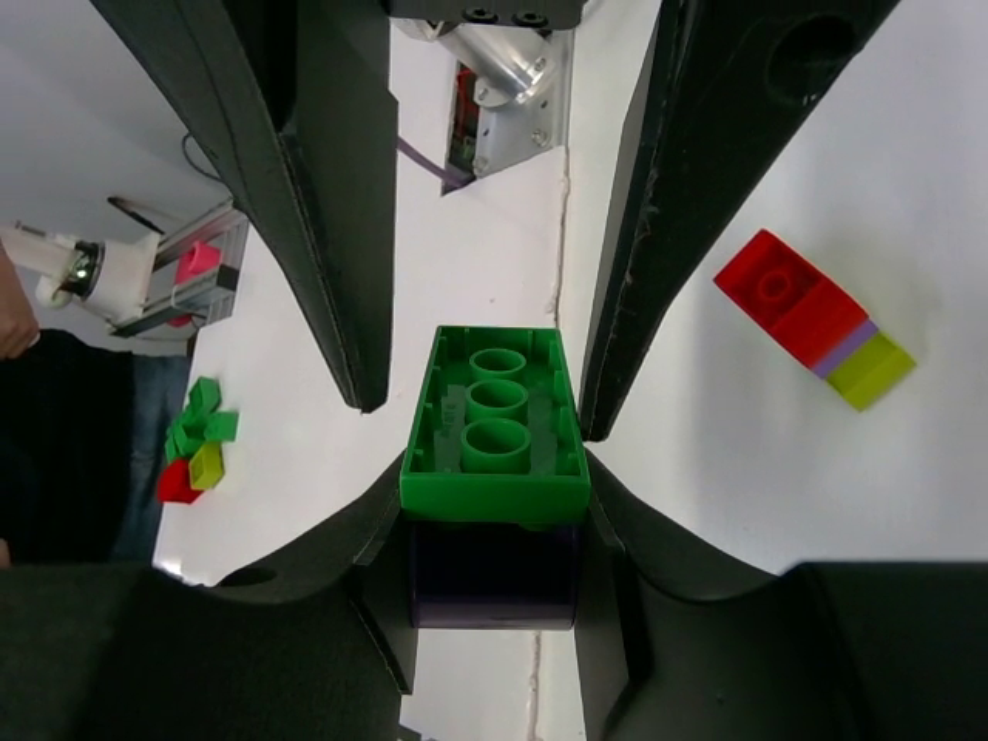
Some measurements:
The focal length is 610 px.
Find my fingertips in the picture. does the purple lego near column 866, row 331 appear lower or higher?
Higher

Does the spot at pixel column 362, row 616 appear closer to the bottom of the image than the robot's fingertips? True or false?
True

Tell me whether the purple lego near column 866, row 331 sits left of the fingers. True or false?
False

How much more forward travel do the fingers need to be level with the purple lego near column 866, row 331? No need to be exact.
10 cm

